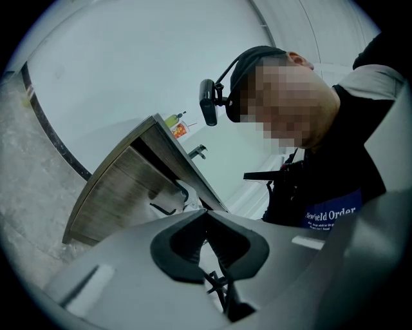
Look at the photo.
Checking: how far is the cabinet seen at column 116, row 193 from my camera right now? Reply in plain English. That's 20.4 cm.
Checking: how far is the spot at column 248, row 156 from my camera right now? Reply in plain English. That's 158.4 cm.
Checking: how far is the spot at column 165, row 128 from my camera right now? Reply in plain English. That's 19.6 cm.
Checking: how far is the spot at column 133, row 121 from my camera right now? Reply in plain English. That's 53.2 cm.
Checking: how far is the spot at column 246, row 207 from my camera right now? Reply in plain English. That's 247.1 cm.
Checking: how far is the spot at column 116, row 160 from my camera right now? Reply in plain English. That's 17.6 cm.
